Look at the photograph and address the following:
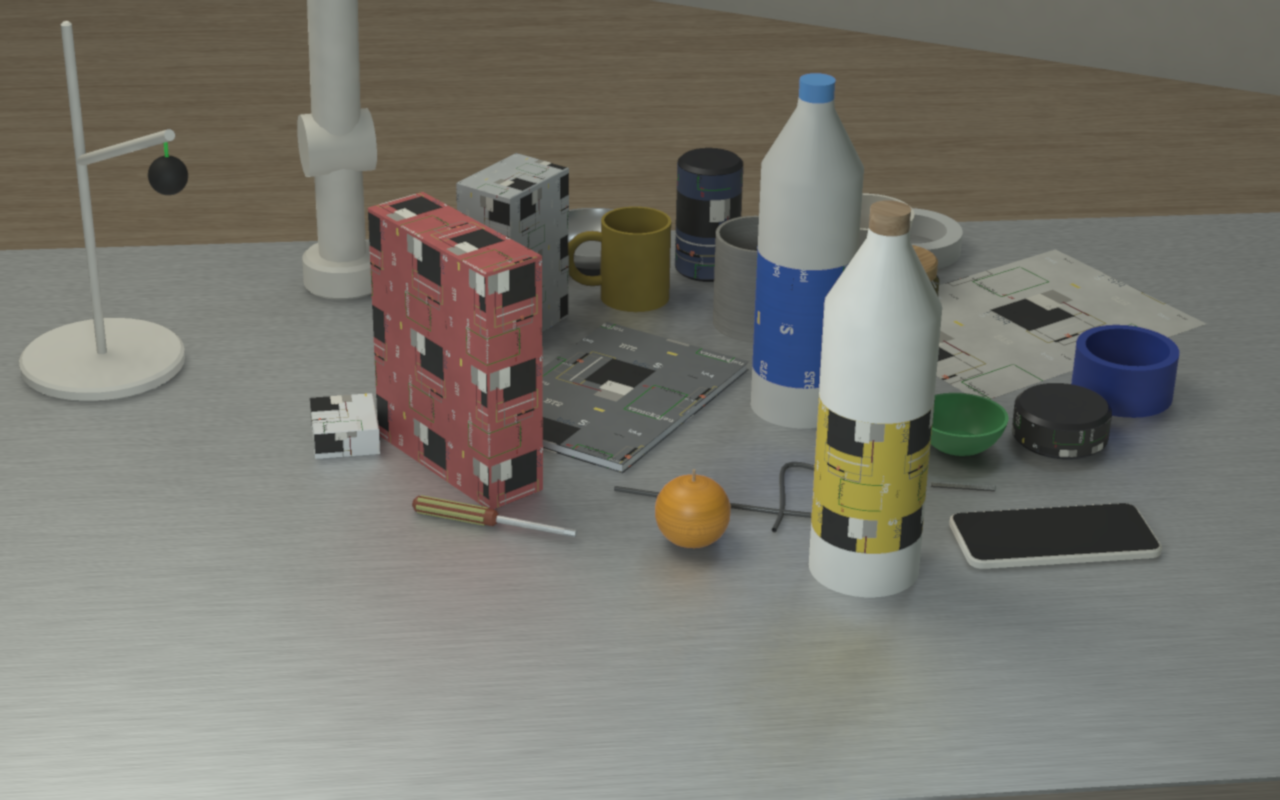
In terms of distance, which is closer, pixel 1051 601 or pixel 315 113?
pixel 1051 601

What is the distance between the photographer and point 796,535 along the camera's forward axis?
1825 mm

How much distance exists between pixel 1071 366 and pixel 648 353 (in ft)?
1.307

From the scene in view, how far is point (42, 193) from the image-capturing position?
445.3 cm

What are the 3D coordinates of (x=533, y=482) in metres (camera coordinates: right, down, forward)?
(-0.089, 0.069, 1.872)

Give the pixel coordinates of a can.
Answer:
(1061,421)

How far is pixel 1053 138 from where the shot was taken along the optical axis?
15.771 ft

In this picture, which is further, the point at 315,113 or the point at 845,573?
the point at 315,113

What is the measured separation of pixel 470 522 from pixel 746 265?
42.5cm

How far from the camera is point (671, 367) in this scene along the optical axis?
81.31 inches

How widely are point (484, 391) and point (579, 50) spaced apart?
3.552m

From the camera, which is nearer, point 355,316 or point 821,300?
point 821,300

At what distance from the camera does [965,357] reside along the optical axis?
211.3 centimetres

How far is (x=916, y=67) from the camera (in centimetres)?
519.1

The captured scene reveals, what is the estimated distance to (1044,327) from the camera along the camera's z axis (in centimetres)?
217.3

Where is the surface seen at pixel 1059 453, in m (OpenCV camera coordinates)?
(0.364, 0.046, 1.937)

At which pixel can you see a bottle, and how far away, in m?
(802, 251), 1.905 m

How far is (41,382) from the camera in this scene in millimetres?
2012

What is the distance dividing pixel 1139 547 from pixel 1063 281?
0.524 metres
